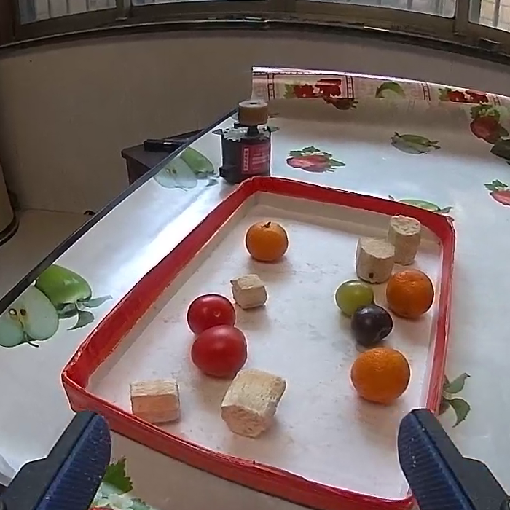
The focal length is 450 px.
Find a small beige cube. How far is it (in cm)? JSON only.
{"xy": [253, 397], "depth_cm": 23.1}
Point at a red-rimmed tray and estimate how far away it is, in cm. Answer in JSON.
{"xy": [330, 446], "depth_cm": 23.7}
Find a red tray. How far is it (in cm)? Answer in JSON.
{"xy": [386, 509], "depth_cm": 18.1}
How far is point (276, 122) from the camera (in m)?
0.70
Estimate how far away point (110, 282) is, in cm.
35.2
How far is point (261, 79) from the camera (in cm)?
64.7
